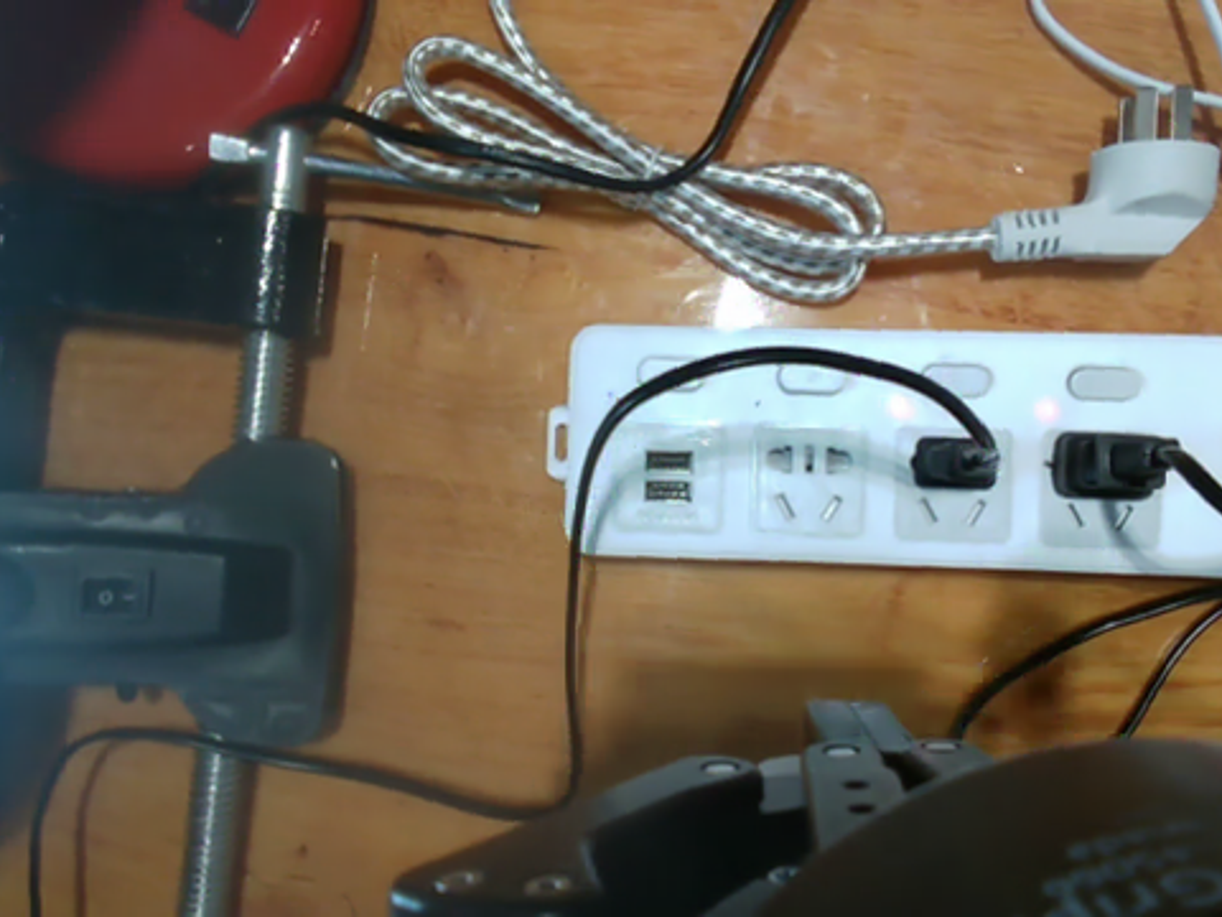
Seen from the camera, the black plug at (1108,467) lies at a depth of 32.1 cm.
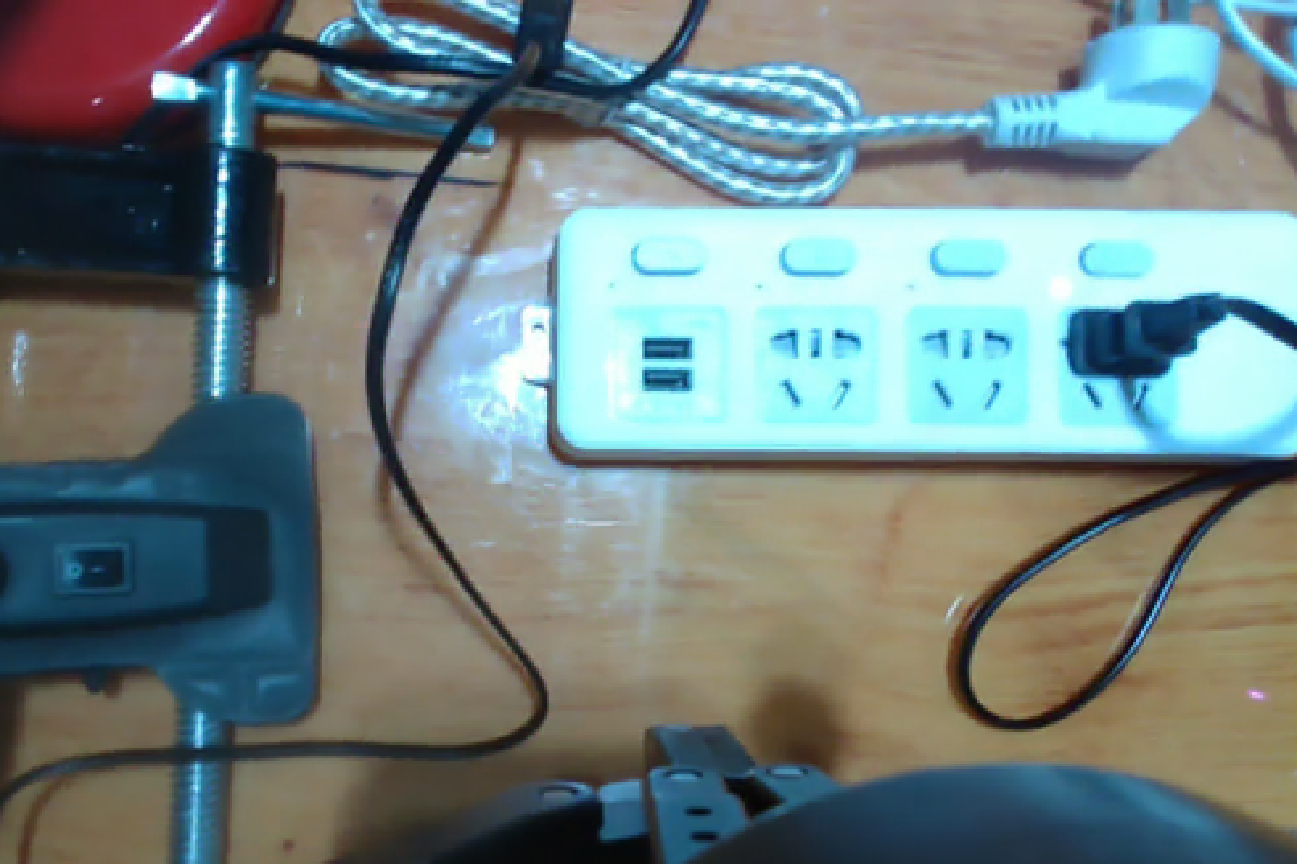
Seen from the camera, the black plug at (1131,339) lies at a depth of 26.0 cm.
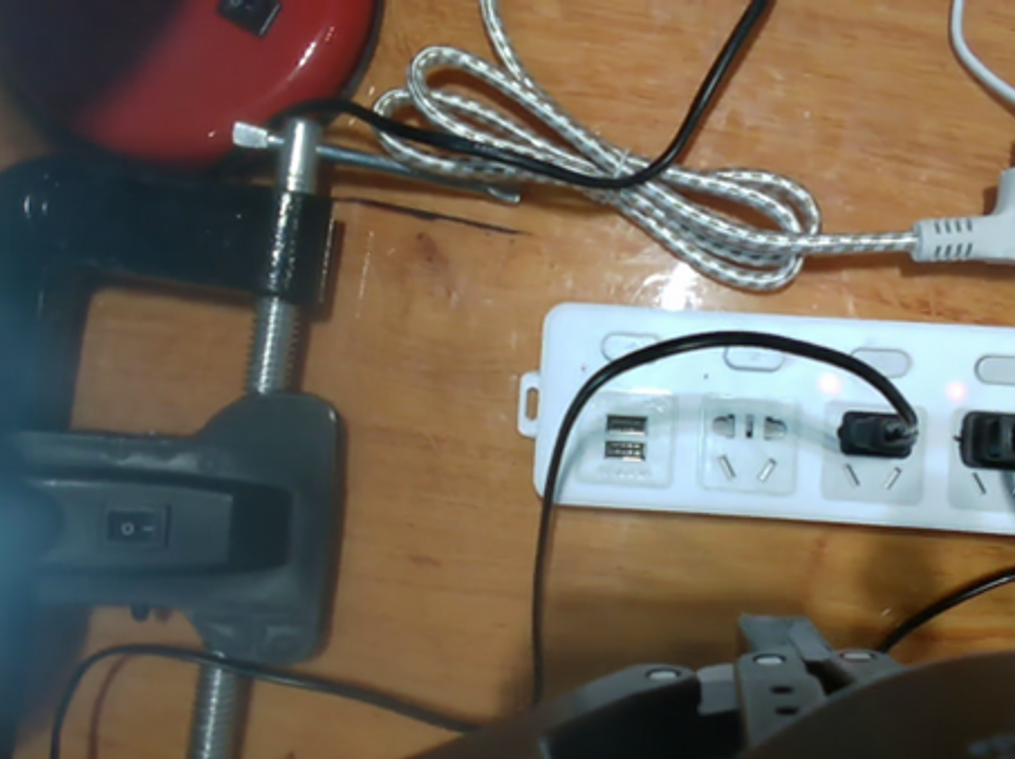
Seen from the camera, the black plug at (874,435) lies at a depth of 32.1 cm.
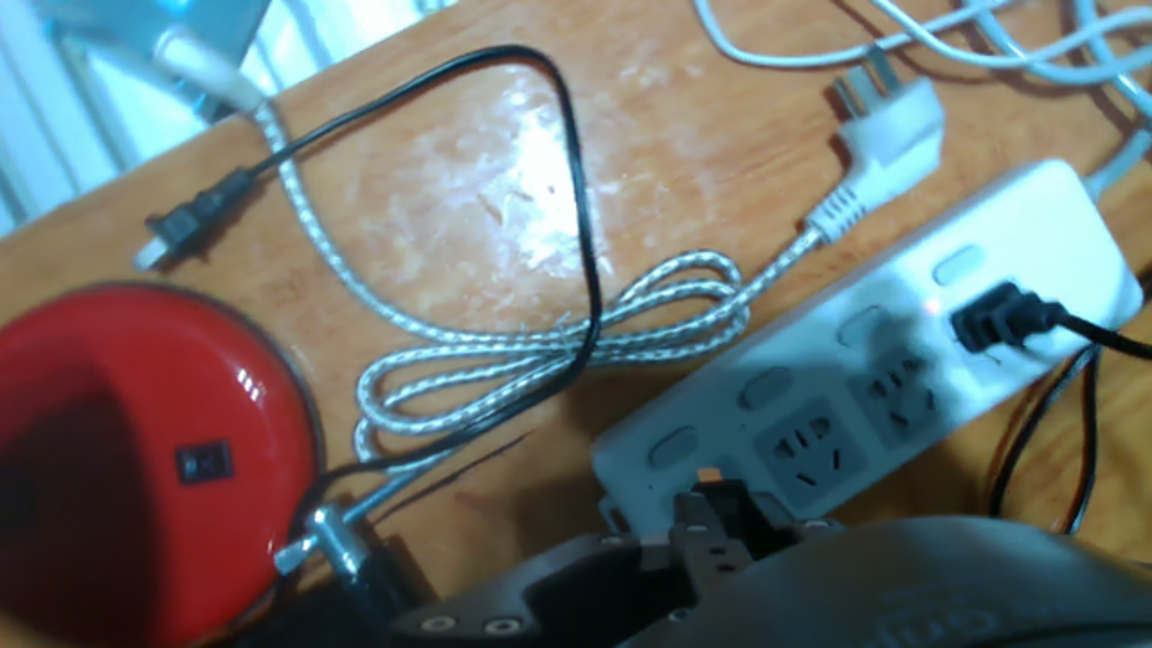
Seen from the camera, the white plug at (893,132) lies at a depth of 30.2 cm.
